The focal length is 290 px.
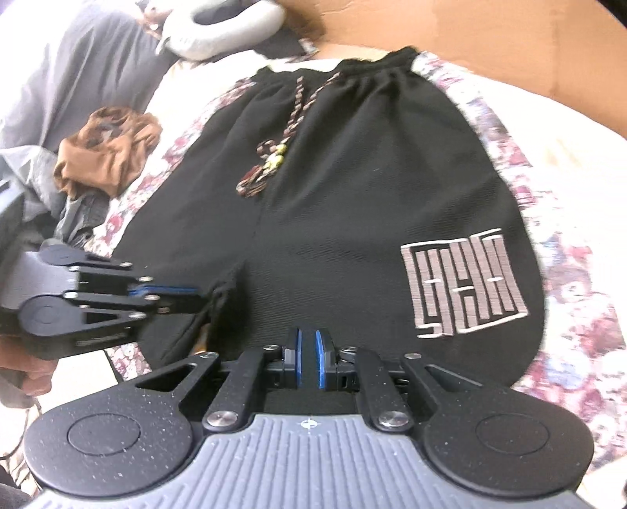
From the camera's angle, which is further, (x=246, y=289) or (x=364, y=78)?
(x=364, y=78)

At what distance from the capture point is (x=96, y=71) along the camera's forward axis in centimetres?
43.2

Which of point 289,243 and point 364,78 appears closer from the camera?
point 289,243

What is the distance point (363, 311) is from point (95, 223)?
530mm

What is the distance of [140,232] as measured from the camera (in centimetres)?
37.9

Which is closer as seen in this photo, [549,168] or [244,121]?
[549,168]

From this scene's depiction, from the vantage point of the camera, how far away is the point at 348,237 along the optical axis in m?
0.25

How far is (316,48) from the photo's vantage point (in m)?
0.53

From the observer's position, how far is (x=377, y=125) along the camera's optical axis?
0.979ft

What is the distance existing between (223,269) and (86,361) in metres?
0.27

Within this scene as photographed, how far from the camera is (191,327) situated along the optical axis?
25.5 centimetres

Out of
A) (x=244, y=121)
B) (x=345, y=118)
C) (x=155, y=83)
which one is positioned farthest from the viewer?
(x=155, y=83)

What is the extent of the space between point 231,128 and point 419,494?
1.522ft

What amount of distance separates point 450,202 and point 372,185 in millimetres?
76

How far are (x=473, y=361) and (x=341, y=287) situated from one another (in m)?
0.12

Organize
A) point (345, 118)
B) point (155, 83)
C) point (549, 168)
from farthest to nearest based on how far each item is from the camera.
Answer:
1. point (155, 83)
2. point (345, 118)
3. point (549, 168)

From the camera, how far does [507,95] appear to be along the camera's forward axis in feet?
0.90

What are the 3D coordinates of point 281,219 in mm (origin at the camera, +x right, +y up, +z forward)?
(-30, 45, 284)

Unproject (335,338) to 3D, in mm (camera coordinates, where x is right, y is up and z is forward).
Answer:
(18, -55, 219)

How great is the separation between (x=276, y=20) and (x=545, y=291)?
0.67 m

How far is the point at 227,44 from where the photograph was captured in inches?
18.15

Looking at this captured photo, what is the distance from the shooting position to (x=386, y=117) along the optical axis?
11.81 inches

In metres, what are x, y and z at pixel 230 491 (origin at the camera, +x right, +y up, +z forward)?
(-0.013, -0.036, 0.035)
